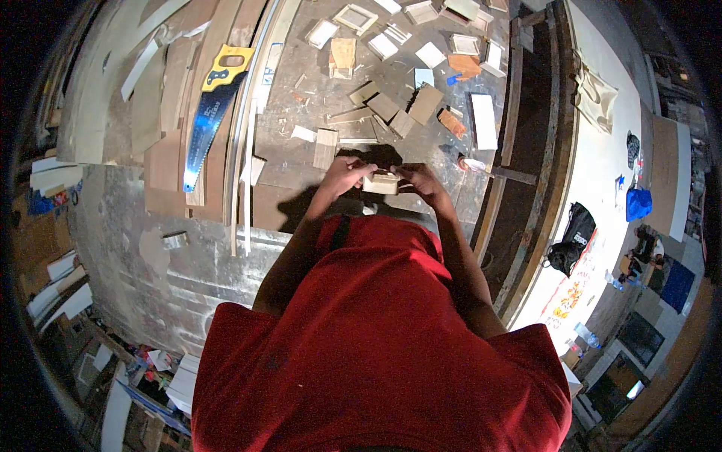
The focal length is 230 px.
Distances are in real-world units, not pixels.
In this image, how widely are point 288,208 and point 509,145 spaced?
1262mm

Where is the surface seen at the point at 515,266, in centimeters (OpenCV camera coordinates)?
(74.0, 20.3, 97.0)

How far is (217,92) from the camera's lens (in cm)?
41.0

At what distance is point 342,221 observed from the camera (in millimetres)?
496

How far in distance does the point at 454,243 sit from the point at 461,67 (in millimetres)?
498

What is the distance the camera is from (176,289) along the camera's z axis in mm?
1159

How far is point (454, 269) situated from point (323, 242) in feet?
0.839

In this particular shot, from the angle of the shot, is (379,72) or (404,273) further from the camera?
(379,72)

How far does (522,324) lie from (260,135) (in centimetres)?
131.5

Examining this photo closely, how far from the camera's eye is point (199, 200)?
0.489m

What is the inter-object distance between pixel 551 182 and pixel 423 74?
0.750 meters

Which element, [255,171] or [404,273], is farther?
[255,171]

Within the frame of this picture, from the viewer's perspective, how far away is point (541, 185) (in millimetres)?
847

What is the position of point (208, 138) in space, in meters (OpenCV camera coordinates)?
(-0.387, -0.212, 0.446)

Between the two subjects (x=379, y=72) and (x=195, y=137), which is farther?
(x=379, y=72)

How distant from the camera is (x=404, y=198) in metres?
0.627

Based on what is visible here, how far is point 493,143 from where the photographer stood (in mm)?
574

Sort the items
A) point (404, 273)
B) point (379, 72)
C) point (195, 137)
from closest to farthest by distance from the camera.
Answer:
point (404, 273) < point (195, 137) < point (379, 72)

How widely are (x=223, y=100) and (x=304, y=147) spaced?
0.252 meters

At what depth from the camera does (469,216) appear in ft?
2.164

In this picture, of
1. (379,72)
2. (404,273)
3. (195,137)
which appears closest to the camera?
(404,273)

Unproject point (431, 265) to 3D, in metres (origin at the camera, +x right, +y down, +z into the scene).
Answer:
(0.116, 0.072, 0.395)

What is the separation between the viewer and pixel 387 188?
52.6 centimetres
